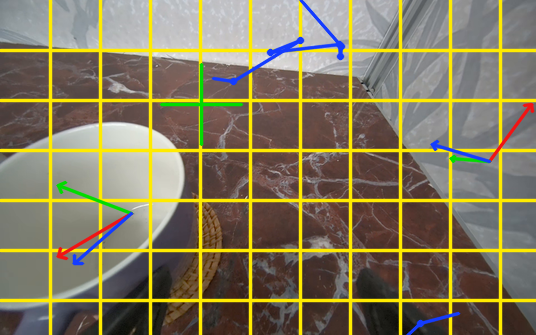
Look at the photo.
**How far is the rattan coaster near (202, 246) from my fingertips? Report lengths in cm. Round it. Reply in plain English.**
Straight-line range from the fingertips to the rattan coaster near (202, 246): 9 centimetres.

